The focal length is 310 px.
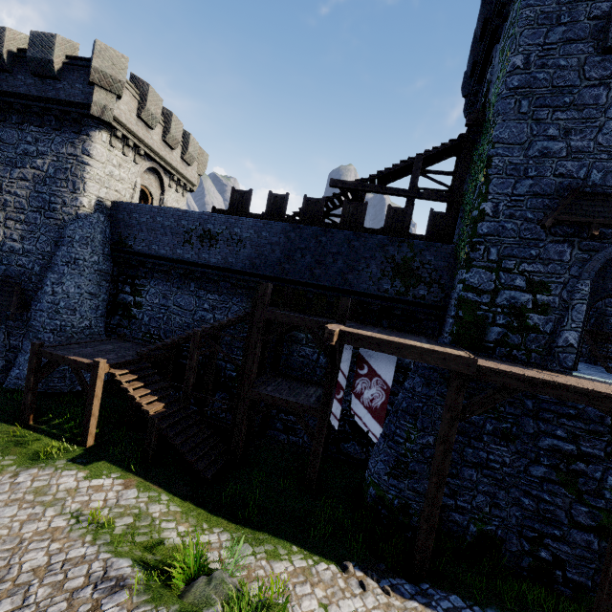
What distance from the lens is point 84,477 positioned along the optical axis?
947cm

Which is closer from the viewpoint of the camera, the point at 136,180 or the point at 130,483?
the point at 130,483

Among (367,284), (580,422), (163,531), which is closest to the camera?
(163,531)

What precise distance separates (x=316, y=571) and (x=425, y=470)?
4298 millimetres

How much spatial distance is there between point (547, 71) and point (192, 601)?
56.2 feet

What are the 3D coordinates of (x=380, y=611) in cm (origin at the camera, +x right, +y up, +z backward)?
(167, -689, -690)

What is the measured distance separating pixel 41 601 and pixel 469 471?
1078 centimetres

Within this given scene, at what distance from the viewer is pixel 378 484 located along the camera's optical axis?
1020 cm

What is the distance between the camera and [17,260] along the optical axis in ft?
51.1

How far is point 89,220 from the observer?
15.5 metres

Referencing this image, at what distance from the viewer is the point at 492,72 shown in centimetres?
1333

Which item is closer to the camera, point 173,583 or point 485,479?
point 173,583

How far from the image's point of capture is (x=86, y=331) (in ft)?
51.0

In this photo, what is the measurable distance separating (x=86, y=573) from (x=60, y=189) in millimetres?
16398

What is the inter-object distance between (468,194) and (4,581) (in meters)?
16.9

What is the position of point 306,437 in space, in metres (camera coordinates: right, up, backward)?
(0.02, -6.30, -14.66)

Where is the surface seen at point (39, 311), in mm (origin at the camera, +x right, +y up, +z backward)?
(-12980, -256, -14914)

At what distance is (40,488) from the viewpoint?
28.9 ft

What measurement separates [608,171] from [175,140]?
21.8m

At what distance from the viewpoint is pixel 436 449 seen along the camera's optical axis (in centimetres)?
829

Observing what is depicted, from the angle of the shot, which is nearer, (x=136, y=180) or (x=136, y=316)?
(x=136, y=316)

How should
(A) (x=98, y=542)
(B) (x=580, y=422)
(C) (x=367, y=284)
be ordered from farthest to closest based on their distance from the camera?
(C) (x=367, y=284), (B) (x=580, y=422), (A) (x=98, y=542)

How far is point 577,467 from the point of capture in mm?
8977
